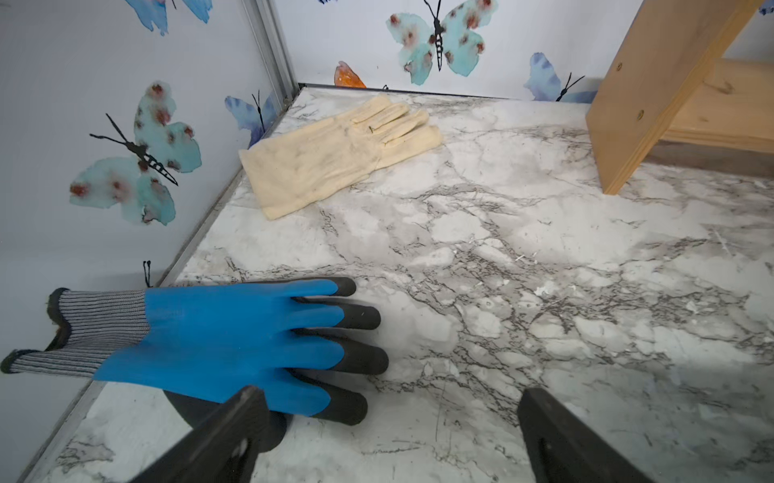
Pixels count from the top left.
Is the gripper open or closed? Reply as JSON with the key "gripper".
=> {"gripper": "open"}
How far to go forward till I'm level with the cream glove @ column 335, row 154 in mm?
=> 295 mm.
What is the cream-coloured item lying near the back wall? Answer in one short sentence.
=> It is a glove.
How far away does the blue glove @ column 217, row 334 sit from the point where this was shot in mm?
=> 203 mm.
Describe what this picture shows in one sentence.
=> A blue glove with black fingertips and a cream glove lie on a white and grey marble-patterned surface, with butterfly-patterned walls behind and part of a wooden object at the upper right.
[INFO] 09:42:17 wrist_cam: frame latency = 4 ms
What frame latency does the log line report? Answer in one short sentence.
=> The frame latency is 4 ms.
